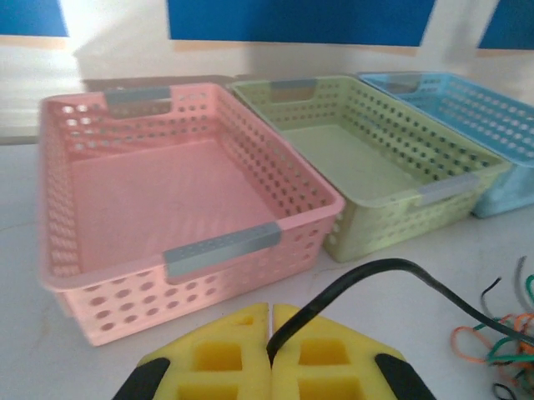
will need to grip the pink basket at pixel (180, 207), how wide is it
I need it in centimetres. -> roughly 21.4 centimetres
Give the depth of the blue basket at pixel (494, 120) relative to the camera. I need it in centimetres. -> roughly 53.7 centimetres
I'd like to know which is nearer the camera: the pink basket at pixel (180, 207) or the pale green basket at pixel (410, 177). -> the pink basket
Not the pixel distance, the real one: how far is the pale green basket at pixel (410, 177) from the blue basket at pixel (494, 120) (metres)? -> roughly 0.224 metres
